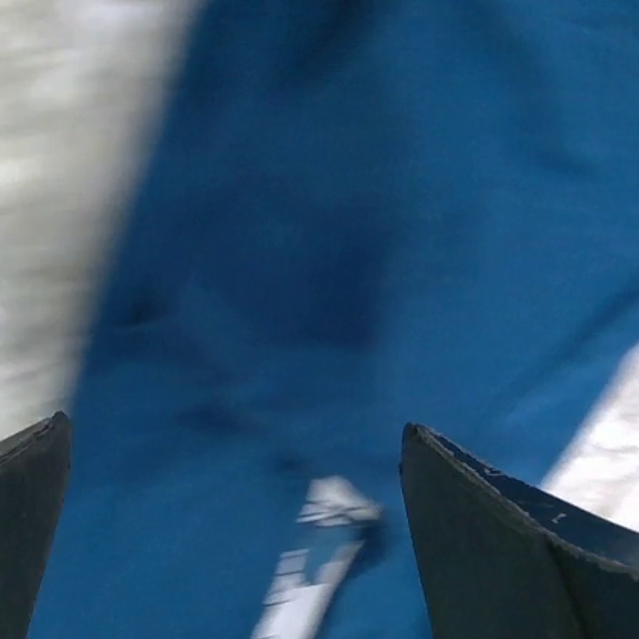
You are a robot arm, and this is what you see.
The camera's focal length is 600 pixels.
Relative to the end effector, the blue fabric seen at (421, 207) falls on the right.
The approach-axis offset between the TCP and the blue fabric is 9.0 centimetres.
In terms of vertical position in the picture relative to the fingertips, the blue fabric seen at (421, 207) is further up.
